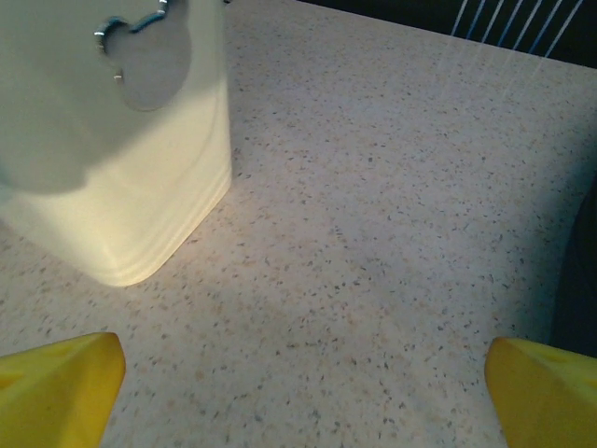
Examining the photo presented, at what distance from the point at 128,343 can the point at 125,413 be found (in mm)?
34

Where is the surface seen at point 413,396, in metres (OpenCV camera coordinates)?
(0.058, 0.087, 0.182)

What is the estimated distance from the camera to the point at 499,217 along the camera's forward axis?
25.7cm

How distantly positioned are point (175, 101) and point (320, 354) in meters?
0.145

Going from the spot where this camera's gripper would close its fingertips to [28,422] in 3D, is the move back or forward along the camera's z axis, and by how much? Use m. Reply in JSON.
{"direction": "back", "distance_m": 0.029}

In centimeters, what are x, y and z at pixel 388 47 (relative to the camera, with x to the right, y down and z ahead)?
(9.8, -19.3, 39.4)

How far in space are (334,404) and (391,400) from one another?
0.029m

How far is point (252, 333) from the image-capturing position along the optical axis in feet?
0.643

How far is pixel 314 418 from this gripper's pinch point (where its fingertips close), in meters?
0.100

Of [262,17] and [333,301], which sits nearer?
[333,301]

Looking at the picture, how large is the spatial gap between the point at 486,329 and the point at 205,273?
0.166 meters

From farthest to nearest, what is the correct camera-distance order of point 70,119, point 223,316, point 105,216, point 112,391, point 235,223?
point 235,223
point 223,316
point 105,216
point 70,119
point 112,391

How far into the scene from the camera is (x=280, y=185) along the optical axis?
10.33 inches

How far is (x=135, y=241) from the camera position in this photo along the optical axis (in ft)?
0.629

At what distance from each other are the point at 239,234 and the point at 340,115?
0.150 meters

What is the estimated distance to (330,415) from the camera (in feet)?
0.572

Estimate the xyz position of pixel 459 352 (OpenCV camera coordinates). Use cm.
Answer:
(8.8, 7.0, 19.7)

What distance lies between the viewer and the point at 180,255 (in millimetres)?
222

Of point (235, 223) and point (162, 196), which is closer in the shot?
point (162, 196)

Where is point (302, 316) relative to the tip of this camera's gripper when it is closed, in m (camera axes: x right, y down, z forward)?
(0.001, 0.018, 0.111)

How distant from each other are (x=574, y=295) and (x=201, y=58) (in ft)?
0.732

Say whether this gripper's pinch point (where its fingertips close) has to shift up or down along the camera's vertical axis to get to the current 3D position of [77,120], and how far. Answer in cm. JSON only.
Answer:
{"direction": "up", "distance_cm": 7.2}

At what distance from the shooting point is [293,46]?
0.383 metres

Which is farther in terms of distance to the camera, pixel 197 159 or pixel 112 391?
pixel 197 159

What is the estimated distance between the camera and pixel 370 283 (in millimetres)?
219

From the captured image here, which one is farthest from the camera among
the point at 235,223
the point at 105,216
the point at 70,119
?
the point at 235,223

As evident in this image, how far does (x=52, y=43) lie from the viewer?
110mm
